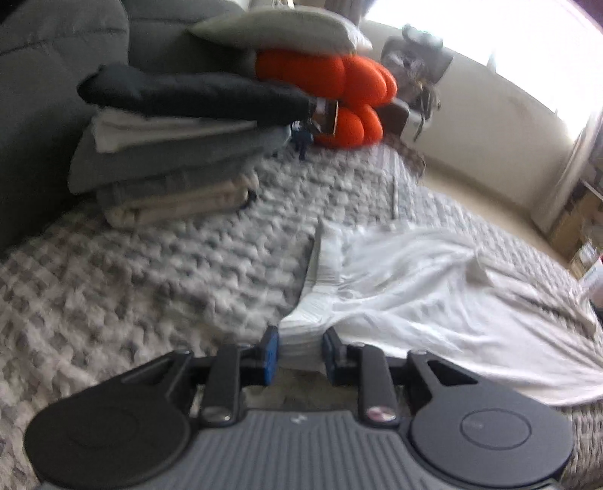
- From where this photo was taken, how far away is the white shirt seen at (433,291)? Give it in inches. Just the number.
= 10.1
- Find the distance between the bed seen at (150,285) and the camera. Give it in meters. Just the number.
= 0.232
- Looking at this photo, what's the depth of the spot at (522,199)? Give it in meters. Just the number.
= 1.953
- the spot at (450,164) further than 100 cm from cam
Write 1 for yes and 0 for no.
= 1
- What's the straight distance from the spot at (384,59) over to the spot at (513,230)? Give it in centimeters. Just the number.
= 152.3
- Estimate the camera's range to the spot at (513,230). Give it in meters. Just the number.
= 1.668
